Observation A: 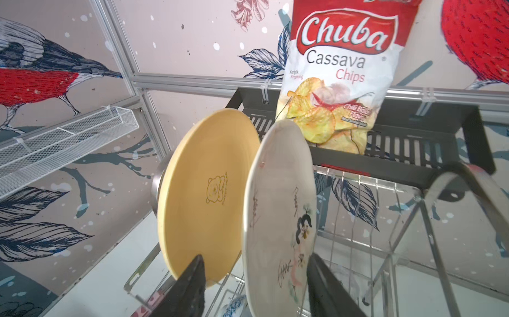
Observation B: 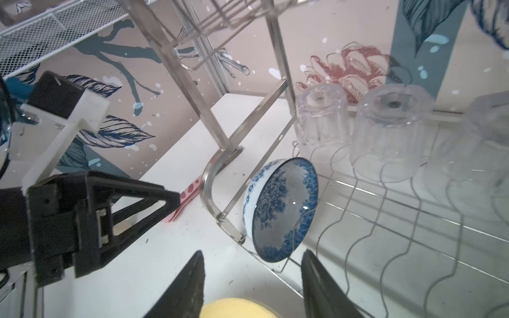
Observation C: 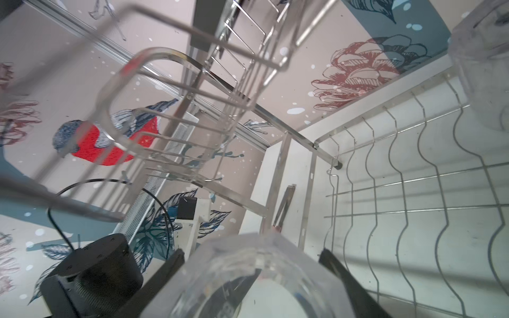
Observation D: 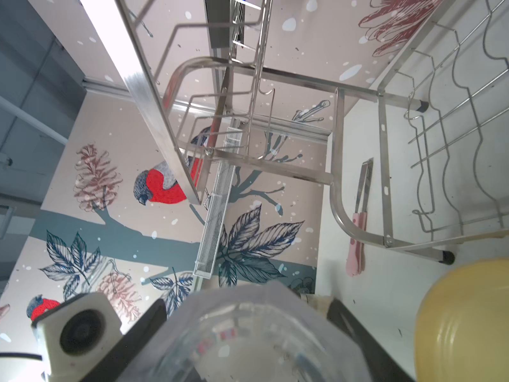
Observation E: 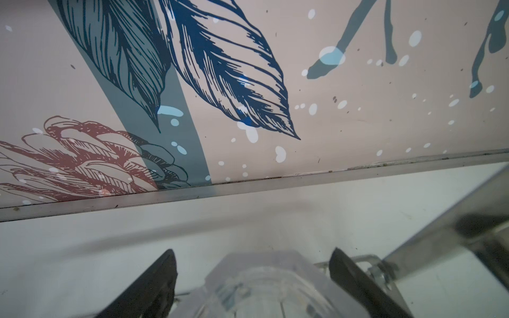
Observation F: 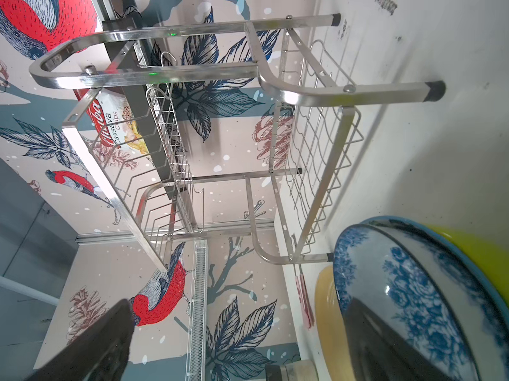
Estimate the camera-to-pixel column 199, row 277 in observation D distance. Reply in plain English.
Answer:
It's about 684 millimetres away.
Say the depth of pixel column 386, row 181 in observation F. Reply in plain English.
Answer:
274 millimetres, roughly.
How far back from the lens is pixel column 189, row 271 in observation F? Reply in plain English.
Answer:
It's about 931 millimetres away.
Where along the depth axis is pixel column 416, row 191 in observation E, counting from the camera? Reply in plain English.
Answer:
About 244 millimetres from the camera.
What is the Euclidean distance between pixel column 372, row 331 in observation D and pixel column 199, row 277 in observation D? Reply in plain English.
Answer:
Roughly 485 millimetres.
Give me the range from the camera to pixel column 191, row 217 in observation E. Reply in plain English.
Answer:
Roughly 236 millimetres from the viewpoint.
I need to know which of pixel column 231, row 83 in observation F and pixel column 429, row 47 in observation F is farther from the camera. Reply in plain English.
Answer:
Pixel column 231, row 83 in observation F, by depth.
